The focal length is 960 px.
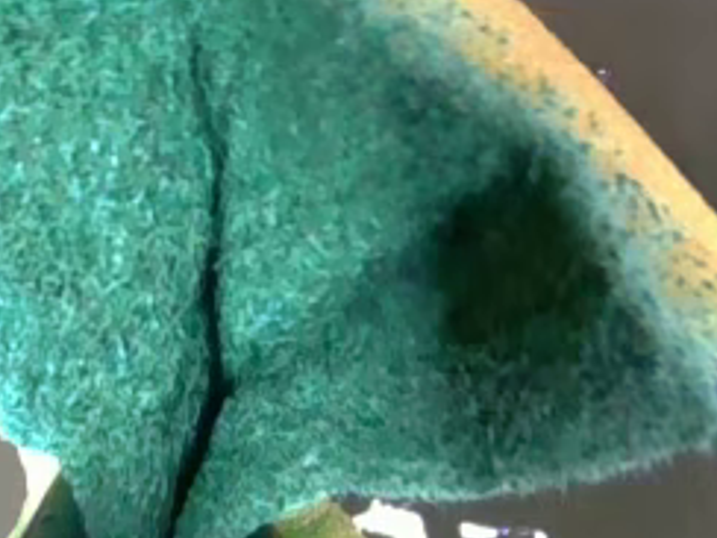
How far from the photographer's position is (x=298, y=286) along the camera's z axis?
7.6 cm

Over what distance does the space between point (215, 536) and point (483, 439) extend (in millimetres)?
21

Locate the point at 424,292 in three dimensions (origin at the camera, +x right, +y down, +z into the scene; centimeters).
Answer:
(0.5, 0.2, 7.8)

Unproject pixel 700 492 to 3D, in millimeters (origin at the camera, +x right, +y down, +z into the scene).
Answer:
(63, 42, 204)

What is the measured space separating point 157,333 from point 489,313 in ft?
0.084

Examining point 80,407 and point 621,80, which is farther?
point 621,80

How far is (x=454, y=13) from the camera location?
77 millimetres

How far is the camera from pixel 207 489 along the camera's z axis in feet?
0.246

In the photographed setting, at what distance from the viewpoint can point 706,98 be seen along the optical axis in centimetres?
16.4

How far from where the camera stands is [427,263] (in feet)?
0.255

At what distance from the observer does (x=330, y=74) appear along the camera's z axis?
0.248 ft

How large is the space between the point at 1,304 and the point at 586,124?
0.156ft

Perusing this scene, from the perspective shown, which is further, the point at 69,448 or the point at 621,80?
the point at 621,80

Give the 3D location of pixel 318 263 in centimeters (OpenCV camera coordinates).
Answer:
(-0.3, -0.1, 7.6)

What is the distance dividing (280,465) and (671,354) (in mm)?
29

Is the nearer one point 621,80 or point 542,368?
point 542,368

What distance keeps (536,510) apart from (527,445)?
0.427 feet

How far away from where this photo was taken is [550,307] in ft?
0.250

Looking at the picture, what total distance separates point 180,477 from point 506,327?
0.028 meters

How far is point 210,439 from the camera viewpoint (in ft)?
0.249

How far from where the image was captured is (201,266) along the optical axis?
0.075m
